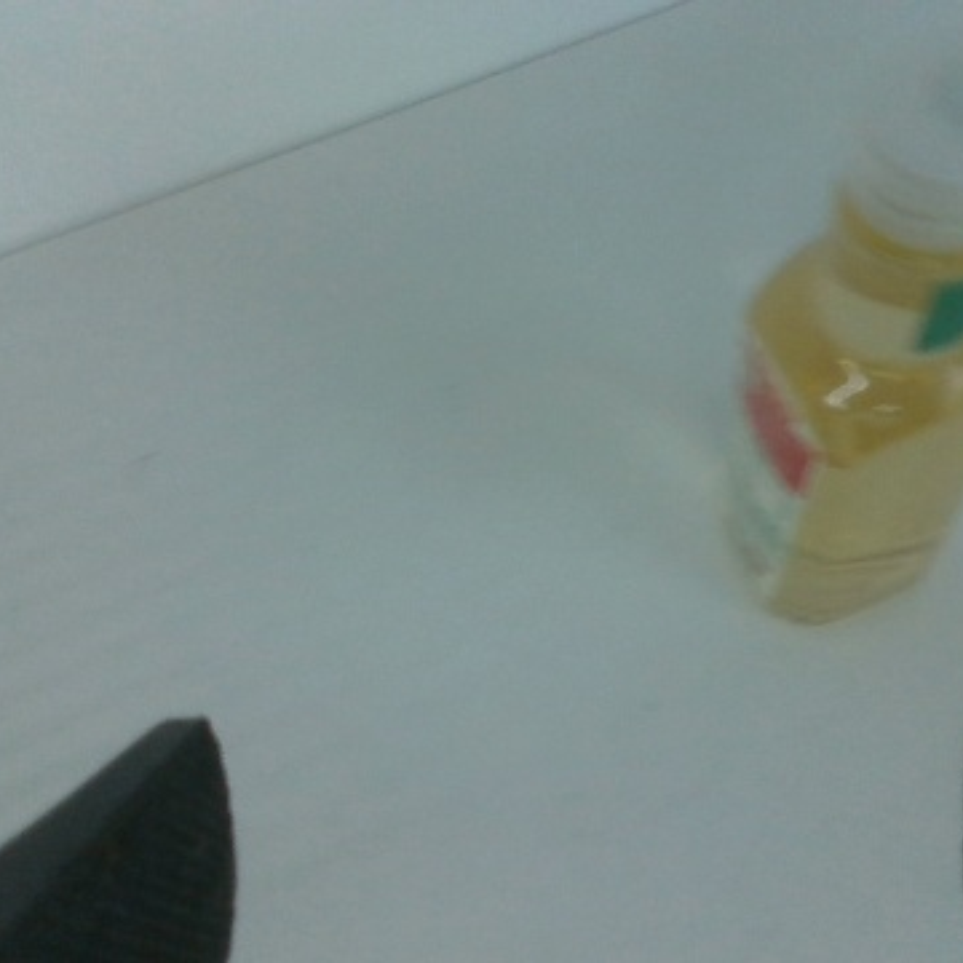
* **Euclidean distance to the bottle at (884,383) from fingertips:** 7 inches
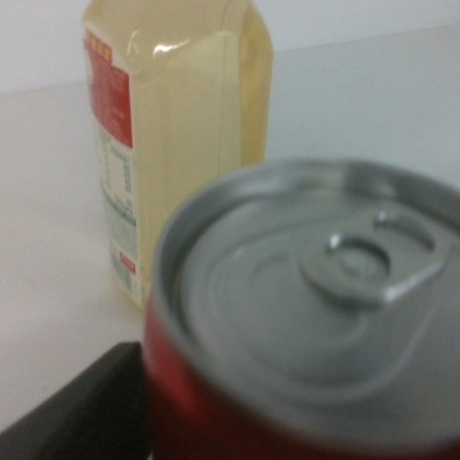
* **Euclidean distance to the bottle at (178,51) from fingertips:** 5 inches
